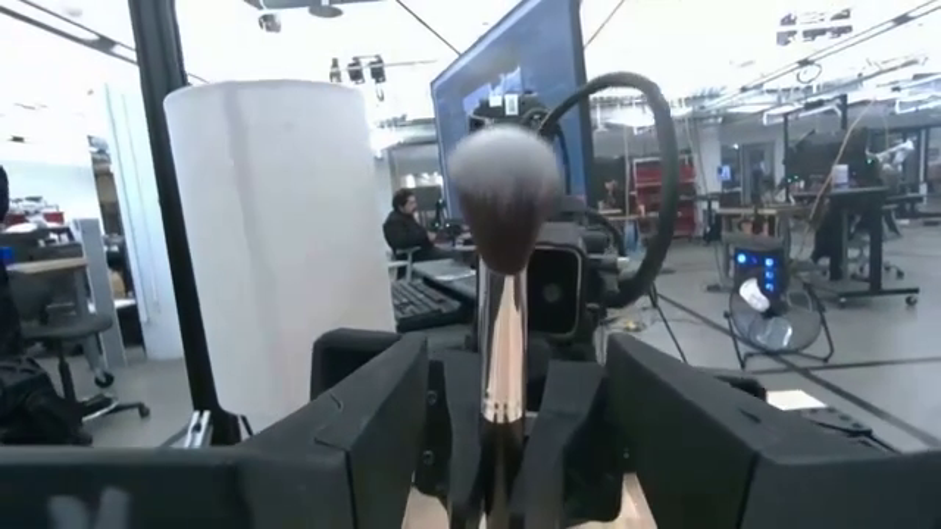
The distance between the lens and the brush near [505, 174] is nine centimetres.
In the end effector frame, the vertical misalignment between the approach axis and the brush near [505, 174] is four centimetres up.
